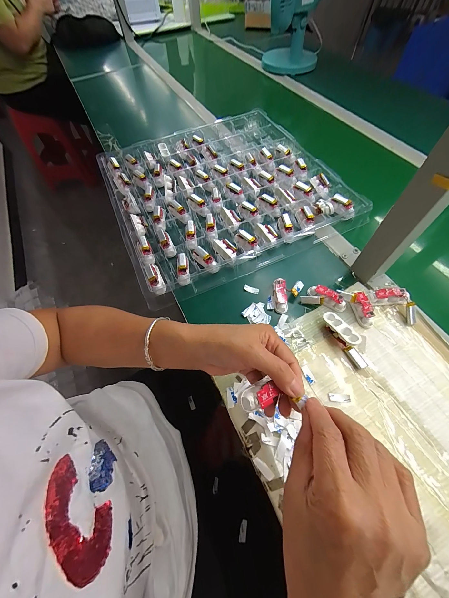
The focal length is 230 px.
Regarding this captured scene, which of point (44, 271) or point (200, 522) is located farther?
point (44, 271)

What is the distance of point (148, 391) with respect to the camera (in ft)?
1.45

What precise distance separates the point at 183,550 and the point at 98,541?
174 millimetres

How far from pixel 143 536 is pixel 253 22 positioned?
1.82m

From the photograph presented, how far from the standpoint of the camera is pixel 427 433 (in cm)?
28.9

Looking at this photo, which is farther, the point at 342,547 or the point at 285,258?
the point at 285,258

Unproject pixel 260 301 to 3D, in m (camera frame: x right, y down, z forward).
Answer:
(0.061, 0.004, 0.390)

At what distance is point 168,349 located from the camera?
0.26 meters

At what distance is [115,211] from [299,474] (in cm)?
51.8

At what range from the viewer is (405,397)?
310mm

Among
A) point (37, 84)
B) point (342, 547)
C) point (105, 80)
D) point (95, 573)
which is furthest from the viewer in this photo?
point (37, 84)

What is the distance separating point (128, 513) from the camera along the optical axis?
0.789 feet

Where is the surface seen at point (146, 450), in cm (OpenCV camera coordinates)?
(-11.1, 21.7, 33.0)

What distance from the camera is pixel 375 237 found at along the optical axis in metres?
0.34

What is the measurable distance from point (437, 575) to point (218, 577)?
1.100 ft

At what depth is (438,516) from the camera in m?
0.25

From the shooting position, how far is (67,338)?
0.28 meters

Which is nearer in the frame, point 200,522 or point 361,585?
point 361,585

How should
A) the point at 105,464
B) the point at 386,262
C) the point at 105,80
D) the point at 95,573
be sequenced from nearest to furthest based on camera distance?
the point at 95,573, the point at 105,464, the point at 386,262, the point at 105,80

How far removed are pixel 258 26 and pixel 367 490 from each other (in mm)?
1748

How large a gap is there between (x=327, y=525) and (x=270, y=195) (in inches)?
19.94

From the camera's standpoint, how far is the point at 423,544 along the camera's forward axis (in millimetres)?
140

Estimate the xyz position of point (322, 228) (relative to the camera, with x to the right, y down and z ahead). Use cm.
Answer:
(18.8, -13.5, 44.1)
